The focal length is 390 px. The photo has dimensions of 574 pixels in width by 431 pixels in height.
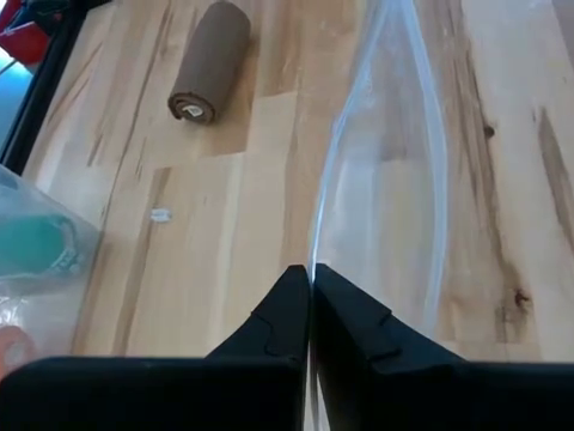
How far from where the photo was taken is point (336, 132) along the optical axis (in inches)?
11.33

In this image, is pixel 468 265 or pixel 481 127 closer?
pixel 468 265

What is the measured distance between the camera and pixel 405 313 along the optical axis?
0.22 meters

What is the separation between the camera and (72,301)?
0.975ft

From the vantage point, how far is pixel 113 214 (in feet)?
1.07

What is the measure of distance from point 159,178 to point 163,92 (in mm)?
105

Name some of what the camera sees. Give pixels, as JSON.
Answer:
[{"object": "clear plastic bag", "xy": [379, 156]}]

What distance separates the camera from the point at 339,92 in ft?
1.00

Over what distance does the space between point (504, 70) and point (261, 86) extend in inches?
7.15

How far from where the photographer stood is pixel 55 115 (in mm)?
430

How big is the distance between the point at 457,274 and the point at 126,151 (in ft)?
0.98

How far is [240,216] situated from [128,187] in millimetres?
123

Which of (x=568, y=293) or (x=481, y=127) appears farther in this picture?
(x=481, y=127)

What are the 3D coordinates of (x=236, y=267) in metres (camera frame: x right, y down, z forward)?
(-0.035, 0.036, 0.265)

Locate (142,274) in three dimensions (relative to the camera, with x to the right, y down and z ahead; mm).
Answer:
(-110, 45, 288)

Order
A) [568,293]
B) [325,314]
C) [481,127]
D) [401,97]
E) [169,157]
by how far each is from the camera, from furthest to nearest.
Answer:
[169,157], [401,97], [481,127], [568,293], [325,314]

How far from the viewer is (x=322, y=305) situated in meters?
0.08

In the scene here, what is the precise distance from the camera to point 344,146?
280mm
